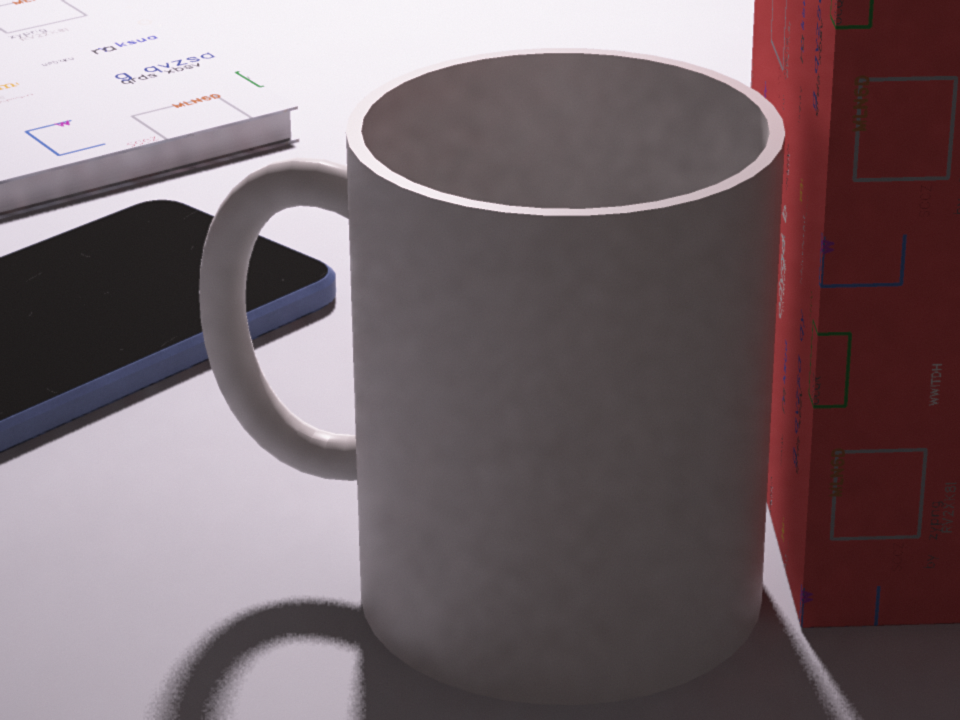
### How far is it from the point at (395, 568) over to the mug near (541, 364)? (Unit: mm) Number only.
65

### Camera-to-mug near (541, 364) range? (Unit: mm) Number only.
493

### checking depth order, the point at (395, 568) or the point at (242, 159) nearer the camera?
point at (395, 568)

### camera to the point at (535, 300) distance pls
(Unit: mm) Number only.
487

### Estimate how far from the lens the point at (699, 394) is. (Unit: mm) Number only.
504

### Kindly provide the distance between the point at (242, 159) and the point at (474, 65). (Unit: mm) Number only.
238

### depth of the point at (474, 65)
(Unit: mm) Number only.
548

